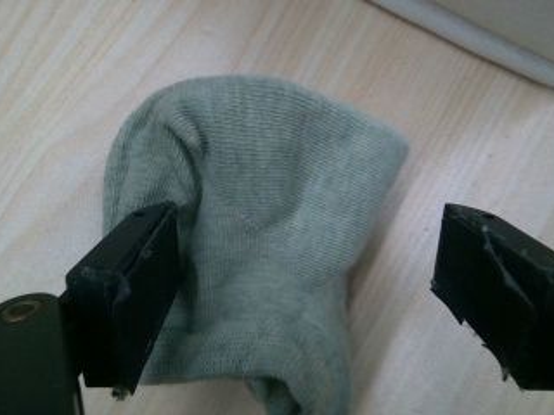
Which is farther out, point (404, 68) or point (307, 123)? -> Point (404, 68).
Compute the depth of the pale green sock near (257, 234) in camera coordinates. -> 0.101m.
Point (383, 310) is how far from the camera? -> 0.123m.
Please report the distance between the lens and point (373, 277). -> 0.125m.
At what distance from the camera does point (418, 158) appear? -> 0.130m.
